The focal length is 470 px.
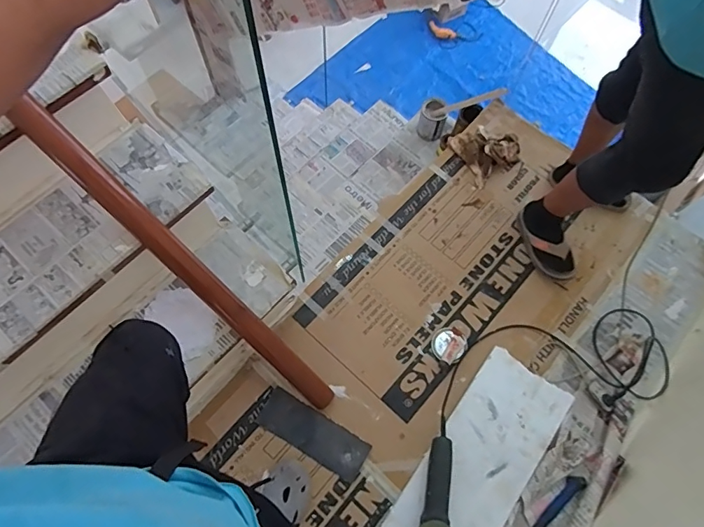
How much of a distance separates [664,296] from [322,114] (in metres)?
1.782

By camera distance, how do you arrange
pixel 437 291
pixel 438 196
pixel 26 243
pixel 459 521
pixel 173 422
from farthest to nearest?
pixel 438 196, pixel 437 291, pixel 459 521, pixel 26 243, pixel 173 422

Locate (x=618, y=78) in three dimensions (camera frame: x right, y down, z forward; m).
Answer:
(0.706, -0.491, 1.234)

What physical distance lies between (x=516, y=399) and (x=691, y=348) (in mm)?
560

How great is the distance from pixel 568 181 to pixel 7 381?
146.9cm

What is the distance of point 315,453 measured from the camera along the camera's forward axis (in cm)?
125.3

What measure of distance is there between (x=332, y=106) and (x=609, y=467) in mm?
2024

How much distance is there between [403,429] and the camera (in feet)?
4.151

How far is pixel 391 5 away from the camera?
1.817 metres

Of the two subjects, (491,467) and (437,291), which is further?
(437,291)

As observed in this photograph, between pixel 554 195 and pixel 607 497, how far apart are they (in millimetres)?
795

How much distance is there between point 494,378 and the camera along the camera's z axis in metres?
1.303

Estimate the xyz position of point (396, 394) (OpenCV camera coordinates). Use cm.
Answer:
(12.5, 37.0, 131.2)

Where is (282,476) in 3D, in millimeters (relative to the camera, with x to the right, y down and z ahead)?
(-176, 540, 1179)

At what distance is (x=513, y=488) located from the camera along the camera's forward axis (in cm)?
119.3

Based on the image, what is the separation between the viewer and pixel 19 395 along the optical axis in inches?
42.82

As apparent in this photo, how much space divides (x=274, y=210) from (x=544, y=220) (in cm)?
107.6

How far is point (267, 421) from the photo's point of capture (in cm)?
127.7

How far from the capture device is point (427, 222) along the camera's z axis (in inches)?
60.04

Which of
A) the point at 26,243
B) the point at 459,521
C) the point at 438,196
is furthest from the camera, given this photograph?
the point at 438,196

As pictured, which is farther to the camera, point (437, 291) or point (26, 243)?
point (437, 291)

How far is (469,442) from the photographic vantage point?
4.060 feet

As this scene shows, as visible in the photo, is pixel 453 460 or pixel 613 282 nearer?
pixel 453 460
